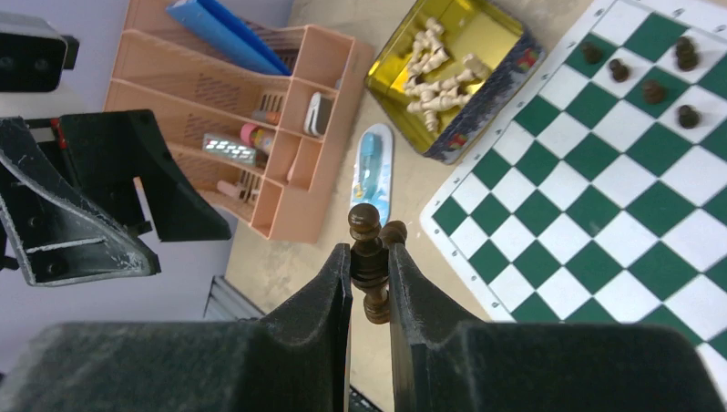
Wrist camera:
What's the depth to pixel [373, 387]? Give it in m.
0.521
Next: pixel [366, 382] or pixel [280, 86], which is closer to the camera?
pixel [366, 382]
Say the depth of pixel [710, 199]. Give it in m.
0.300
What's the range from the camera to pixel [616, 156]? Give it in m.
0.352
